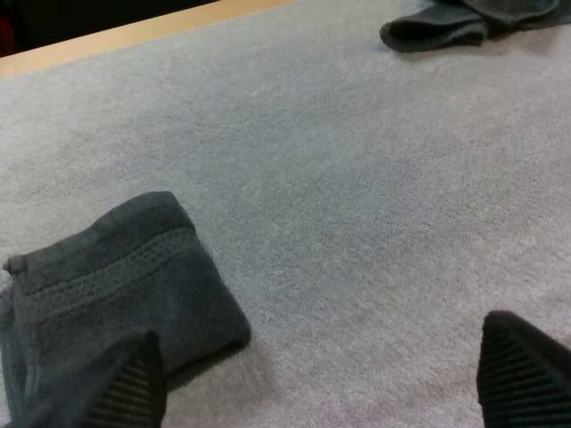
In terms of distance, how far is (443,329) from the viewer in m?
0.35

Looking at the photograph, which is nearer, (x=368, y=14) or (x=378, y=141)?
(x=378, y=141)

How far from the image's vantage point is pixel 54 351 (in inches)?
12.72

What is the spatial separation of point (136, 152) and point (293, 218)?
170 millimetres

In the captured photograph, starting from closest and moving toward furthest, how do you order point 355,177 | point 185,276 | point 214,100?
point 185,276
point 355,177
point 214,100

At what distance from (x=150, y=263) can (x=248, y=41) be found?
1.114ft

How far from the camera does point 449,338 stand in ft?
1.12

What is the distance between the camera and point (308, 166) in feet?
1.51

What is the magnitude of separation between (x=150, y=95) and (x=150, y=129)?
0.06 meters

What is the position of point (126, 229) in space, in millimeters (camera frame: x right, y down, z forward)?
(-113, 4, 364)

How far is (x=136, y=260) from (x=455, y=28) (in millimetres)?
398

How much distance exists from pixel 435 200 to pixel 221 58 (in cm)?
29.6

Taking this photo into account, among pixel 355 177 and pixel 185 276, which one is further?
pixel 355 177

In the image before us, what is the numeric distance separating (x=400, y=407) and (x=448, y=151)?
227 millimetres

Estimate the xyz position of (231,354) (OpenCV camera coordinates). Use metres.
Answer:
(-0.041, 0.084, 0.351)

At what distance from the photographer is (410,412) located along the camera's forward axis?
31.4 centimetres

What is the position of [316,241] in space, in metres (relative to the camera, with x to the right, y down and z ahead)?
(0.015, 0.013, 0.406)

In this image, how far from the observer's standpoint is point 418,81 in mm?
522

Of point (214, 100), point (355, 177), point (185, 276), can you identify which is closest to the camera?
point (185, 276)

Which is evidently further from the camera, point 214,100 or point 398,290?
point 214,100

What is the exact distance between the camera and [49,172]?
490 millimetres

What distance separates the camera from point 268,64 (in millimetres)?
568

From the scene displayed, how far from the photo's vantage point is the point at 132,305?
33.6 centimetres
